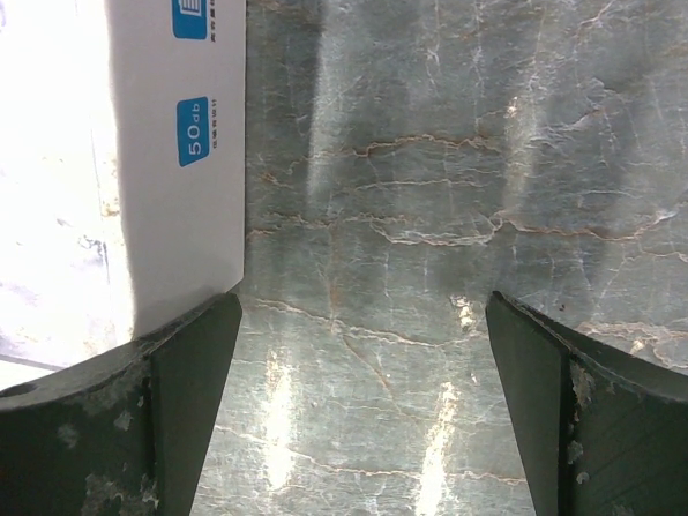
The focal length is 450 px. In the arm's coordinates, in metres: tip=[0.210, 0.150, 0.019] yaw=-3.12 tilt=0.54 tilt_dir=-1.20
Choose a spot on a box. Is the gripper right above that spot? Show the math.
Box: at (121, 54)
Going straight down, the gripper lands at: (367, 288)
Gap right in the image ~ -0.039 m
Gap up in the image ~ 0.075 m
Image right, in the arm's axes = (cos(yaw), sin(yaw)) = (cos(-3.12), sin(-3.12)) = (-1.000, -0.022)
Image up, in the arm's axes = (-sin(yaw), cos(yaw)) = (0.022, -1.000)
Move = gap right * image right + gap up * image up = -0.039 * (-1.000, -0.022) + 0.075 * (0.022, -1.000) = (0.041, -0.074) m
Target = tip + move = (0.210, 0.150) + (0.041, -0.074) = (0.251, 0.076) m
Distance to move = sqrt(0.041**2 + (-0.074)**2) = 0.085 m
Lined up (within 0.02 m)? 0.085 >= 0.02, so no
